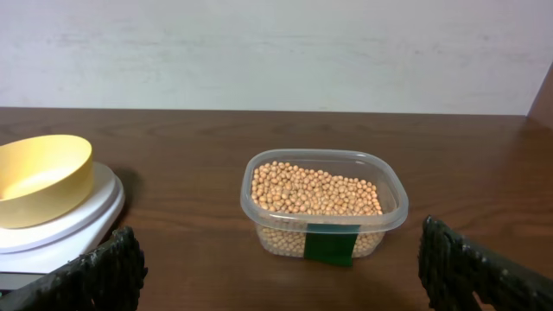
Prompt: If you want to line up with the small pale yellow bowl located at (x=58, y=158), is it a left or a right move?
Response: left

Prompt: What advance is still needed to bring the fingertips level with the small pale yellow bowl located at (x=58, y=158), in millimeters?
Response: 223

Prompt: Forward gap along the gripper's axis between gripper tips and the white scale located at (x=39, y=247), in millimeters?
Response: 131

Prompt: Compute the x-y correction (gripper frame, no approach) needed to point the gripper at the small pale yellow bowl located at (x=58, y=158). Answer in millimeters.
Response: left by 257, then down by 70

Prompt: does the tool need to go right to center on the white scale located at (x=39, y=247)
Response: no

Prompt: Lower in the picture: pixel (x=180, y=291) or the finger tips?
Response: pixel (x=180, y=291)

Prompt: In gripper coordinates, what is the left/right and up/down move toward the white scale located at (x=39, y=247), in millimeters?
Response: left by 226, then down by 121

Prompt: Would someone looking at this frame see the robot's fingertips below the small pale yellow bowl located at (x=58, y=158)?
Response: yes

